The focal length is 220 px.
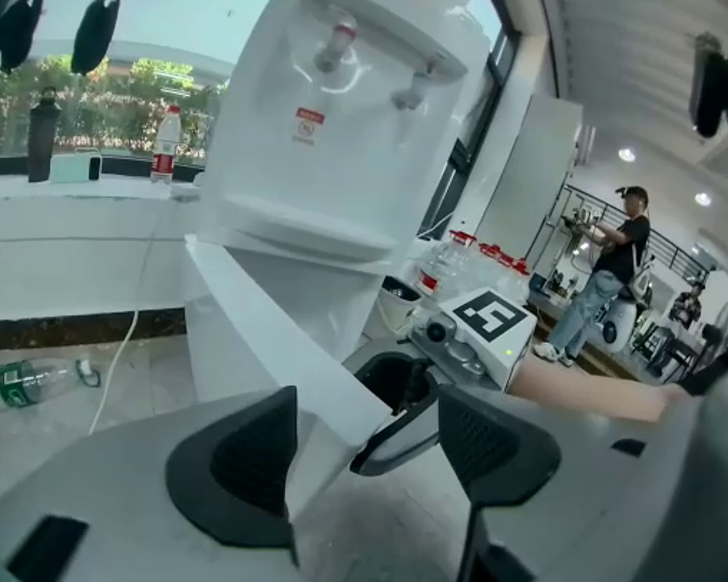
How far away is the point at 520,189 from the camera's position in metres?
1.279

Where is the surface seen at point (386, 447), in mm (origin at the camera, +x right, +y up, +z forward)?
(13, -96, 115)

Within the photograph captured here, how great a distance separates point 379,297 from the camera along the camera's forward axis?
78.6cm

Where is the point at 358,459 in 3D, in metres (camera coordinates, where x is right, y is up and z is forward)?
(-0.003, -0.102, 0.112)

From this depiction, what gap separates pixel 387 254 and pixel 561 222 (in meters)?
1.873

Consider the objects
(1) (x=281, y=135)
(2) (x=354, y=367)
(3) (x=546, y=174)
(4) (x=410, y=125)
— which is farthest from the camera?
(3) (x=546, y=174)

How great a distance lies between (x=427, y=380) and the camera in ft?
0.561

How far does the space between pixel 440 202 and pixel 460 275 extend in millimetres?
944

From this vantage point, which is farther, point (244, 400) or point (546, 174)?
point (546, 174)

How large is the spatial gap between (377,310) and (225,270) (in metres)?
0.636

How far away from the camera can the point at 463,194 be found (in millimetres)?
1540

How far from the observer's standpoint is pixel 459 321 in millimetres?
185

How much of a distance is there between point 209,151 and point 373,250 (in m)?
0.238

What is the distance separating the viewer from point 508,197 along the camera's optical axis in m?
1.344

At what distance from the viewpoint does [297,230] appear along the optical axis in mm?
238

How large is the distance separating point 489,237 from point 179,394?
1862mm

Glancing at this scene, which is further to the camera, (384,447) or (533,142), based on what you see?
(533,142)

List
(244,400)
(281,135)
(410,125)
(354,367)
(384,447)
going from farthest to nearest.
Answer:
(410,125), (281,135), (354,367), (384,447), (244,400)

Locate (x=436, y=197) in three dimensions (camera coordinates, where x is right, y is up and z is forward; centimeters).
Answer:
(59.6, 77.6, 164.7)

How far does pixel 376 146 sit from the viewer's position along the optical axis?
10.57 inches

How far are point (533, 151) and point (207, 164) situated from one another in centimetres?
193.0

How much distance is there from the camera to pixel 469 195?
4.967ft

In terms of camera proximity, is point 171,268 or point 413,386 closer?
point 413,386
